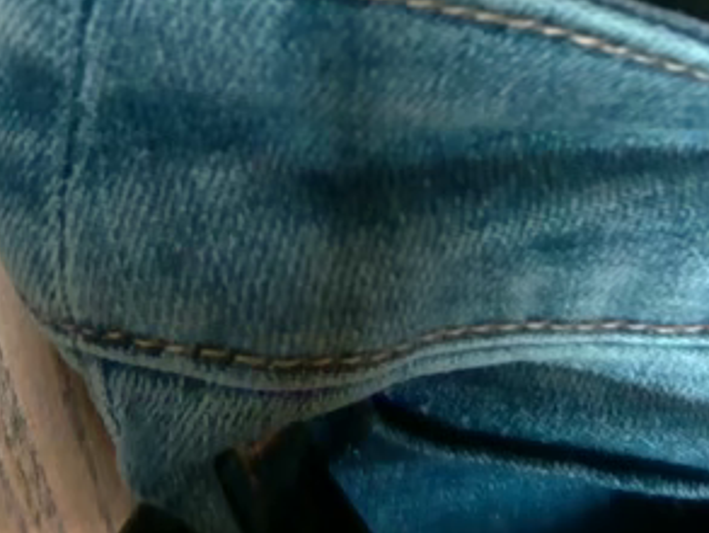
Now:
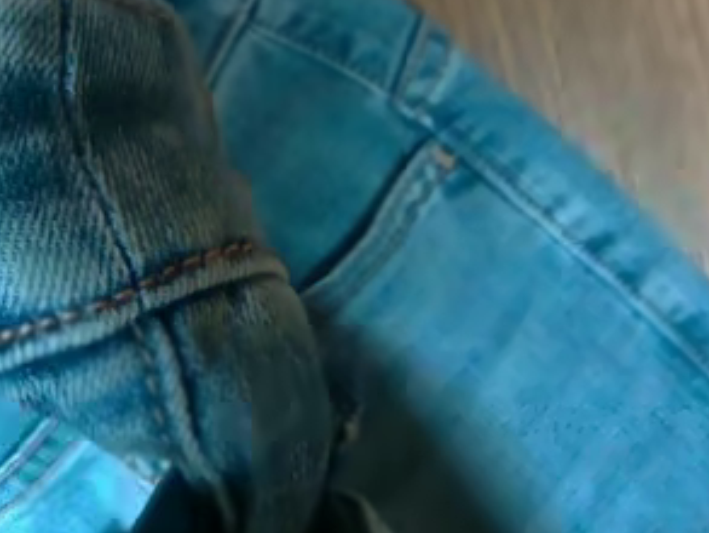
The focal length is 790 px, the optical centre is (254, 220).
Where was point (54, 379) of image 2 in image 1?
moved
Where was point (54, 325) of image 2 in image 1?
moved
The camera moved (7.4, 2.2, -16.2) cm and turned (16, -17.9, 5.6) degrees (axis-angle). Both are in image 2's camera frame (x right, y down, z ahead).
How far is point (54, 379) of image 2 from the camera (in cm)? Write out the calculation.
In image 1: it moved, so can't triangulate
Depth by eye ≈ 8.6 cm
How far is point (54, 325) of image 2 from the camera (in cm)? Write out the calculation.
In image 1: it moved, so can't triangulate
Depth by eye ≈ 8.5 cm
